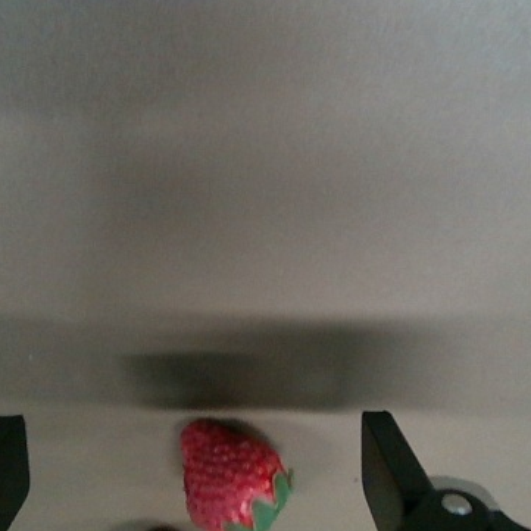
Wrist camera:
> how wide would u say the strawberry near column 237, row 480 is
About 3.3 cm
